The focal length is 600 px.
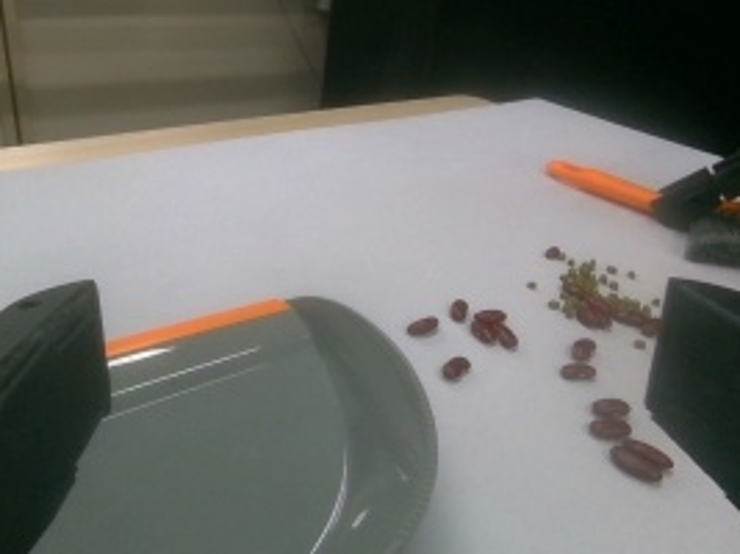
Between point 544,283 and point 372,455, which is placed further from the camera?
point 544,283

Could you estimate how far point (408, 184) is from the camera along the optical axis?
0.441 m

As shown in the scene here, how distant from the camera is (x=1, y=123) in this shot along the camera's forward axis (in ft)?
4.209

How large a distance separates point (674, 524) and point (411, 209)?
0.242 metres

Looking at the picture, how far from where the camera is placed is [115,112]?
1462 millimetres

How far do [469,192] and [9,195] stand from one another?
0.305m

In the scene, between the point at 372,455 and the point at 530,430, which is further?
the point at 530,430

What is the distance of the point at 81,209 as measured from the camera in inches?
13.15

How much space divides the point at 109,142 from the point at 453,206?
0.285m

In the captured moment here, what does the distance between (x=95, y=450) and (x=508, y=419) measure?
15.2 centimetres

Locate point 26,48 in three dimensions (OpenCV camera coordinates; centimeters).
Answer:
(-76.6, -51.1, 125.8)

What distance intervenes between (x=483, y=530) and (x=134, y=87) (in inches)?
60.17

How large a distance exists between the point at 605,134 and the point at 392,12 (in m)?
1.062

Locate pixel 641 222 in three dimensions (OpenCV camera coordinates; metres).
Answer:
(0.189, -0.038, 0.437)

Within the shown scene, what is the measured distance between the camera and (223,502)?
0.600 ft

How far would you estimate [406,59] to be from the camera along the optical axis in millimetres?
1583

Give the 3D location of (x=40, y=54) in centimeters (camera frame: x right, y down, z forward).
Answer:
(-74.6, -50.6, 128.1)

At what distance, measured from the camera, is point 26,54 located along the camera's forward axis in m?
1.262

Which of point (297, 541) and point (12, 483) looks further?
point (297, 541)

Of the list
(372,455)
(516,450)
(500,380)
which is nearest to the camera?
(372,455)

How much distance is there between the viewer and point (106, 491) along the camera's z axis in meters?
0.178

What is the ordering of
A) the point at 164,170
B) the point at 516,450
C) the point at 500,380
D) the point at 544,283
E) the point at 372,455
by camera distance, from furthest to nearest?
the point at 164,170 > the point at 544,283 > the point at 500,380 > the point at 516,450 > the point at 372,455

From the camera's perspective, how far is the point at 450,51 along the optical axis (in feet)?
4.885
